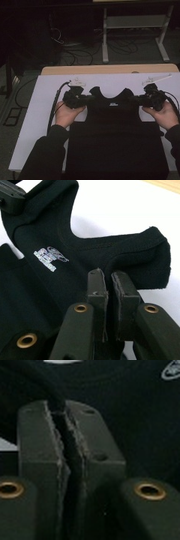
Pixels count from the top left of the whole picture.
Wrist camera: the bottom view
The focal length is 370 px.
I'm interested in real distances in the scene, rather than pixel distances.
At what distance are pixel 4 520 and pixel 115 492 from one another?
2.5 centimetres

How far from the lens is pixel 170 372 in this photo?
0.15m

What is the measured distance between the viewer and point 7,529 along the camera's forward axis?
6.1cm

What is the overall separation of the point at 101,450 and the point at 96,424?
0.48 inches

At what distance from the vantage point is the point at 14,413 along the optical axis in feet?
0.37

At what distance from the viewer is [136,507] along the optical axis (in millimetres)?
71

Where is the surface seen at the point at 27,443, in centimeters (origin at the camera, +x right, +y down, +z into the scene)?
(-1.5, -0.2, 8.6)

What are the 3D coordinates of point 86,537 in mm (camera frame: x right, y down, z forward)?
(-1, 20, 87)

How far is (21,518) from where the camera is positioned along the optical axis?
6.4cm

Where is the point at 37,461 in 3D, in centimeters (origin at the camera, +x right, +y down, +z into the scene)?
(-1.2, 0.3, 8.0)

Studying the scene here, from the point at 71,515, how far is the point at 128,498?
0.066ft

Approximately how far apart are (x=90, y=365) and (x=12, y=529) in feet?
0.35

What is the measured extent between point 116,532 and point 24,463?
24mm

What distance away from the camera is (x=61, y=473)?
0.270 feet

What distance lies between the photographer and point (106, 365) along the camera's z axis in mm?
155

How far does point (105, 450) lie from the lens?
8.7 cm

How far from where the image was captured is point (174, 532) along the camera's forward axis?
66mm
